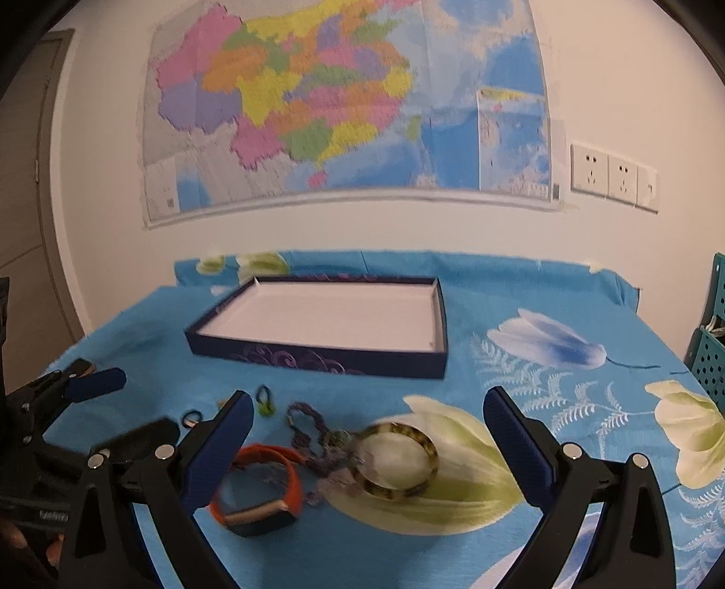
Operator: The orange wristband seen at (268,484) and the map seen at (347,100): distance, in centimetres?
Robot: Looks like 52.2 cm.
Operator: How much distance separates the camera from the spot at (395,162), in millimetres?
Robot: Somewhere near 433 mm.
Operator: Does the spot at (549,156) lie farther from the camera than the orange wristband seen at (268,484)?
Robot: Yes.
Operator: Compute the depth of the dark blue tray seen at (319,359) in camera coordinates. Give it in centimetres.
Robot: Roughly 26.1 cm from the viewpoint.
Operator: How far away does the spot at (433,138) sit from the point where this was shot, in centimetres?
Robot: 40.4 cm.
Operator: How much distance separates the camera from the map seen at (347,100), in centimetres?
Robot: Roughly 40.0 cm.
